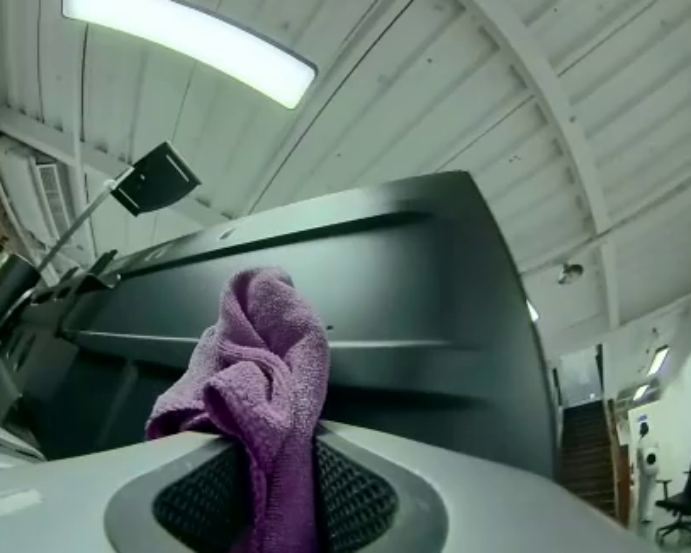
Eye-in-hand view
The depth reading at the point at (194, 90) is 111.2 cm.
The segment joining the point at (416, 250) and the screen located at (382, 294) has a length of 4.6 cm.
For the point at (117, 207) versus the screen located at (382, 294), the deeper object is the point at (117, 207).
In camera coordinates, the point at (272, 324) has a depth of 10.7 cm.
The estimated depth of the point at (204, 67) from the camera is 102.1 cm.
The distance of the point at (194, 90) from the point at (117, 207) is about 147.6 cm.
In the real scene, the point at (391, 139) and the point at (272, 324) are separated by 153.8 cm, point to point.
